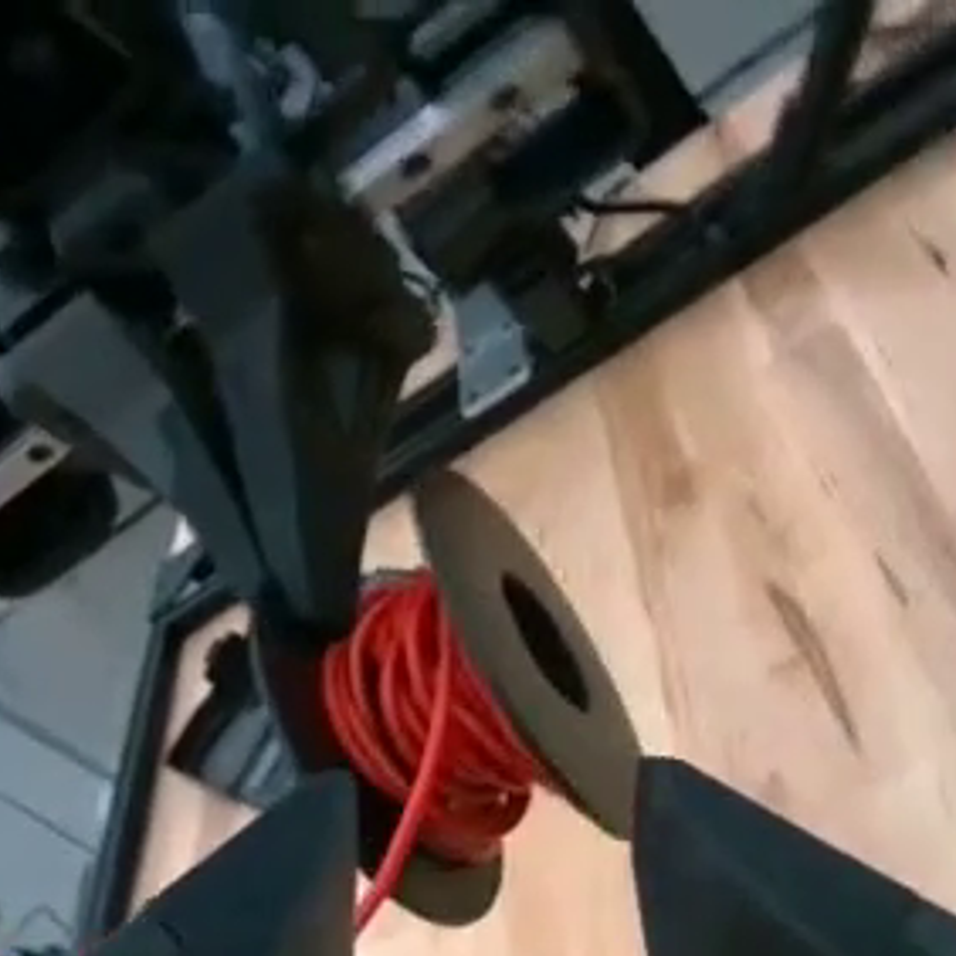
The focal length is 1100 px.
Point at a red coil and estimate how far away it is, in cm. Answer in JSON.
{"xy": [439, 750], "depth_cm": 16.3}
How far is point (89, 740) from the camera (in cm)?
267.7
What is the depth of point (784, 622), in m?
0.472
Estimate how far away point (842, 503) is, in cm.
48.8
